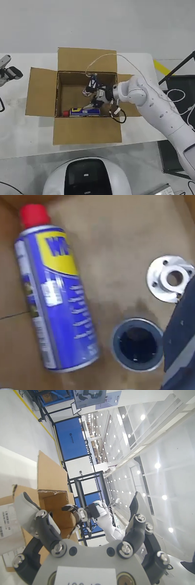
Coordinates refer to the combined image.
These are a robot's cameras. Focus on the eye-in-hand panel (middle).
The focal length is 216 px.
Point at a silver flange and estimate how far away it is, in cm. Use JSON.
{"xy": [169, 276], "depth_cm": 25.8}
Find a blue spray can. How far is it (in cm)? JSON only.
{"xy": [58, 293], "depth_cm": 22.7}
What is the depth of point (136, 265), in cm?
27.3
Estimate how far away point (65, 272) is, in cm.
23.5
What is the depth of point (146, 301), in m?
0.27
